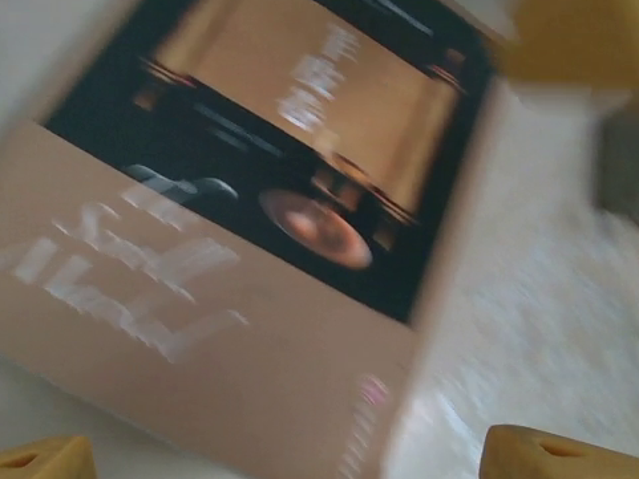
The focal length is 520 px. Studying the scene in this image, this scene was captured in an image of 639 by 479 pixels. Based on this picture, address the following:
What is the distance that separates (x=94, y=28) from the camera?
0.178 metres

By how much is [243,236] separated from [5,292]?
0.227ft

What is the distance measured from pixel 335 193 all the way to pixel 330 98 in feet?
0.123

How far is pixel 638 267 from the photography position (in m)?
0.261

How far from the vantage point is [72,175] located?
149mm

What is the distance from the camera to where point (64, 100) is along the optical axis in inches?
6.11

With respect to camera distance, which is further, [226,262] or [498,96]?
[498,96]

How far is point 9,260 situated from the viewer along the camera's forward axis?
0.135 meters

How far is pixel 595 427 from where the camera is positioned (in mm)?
222

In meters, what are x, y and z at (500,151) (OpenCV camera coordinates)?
(0.082, -0.040, 0.245)

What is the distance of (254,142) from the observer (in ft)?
0.574

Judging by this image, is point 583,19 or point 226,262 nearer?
point 583,19

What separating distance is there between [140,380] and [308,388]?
1.93 inches

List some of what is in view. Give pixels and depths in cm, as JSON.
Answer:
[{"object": "book", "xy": [258, 214], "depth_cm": 16.7}]

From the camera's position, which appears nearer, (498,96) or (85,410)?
(85,410)

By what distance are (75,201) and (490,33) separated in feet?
0.675

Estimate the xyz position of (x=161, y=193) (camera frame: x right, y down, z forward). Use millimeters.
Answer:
(-49, -14, 157)

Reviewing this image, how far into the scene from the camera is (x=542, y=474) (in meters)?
0.074
